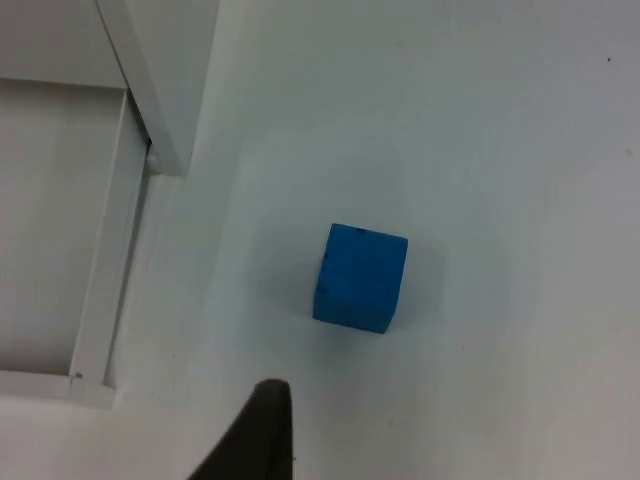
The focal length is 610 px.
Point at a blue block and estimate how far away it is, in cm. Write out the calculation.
Pixel: (360, 277)
Edges: (319, 270), (400, 287)
Apparent span = sqrt((400 - 319)^2 + (287 - 270)^2) = 83 px
True span: about 5.0 cm
Distance from the camera = focal length * true span / apparent span = 610 * 5.0 / 83 = 36.7 cm
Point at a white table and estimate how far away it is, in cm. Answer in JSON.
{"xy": [501, 149], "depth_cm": 47.9}
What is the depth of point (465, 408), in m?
0.391
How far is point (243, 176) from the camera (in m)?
0.459
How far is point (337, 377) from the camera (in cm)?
39.6
